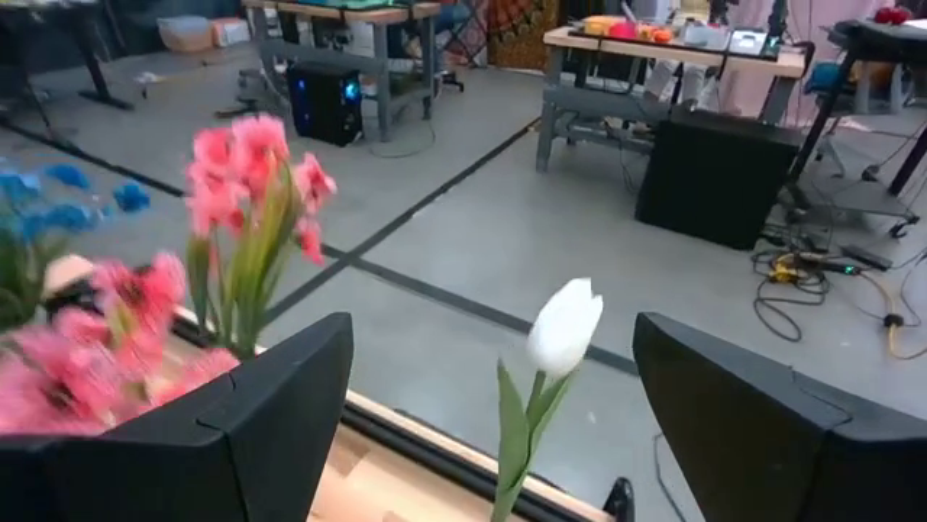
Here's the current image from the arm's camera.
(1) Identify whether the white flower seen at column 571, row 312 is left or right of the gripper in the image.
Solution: right
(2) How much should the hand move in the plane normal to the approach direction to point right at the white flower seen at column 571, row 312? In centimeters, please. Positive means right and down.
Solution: [3.9, 4.3]
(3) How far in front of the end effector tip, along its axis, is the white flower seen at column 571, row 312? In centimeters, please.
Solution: 9.5
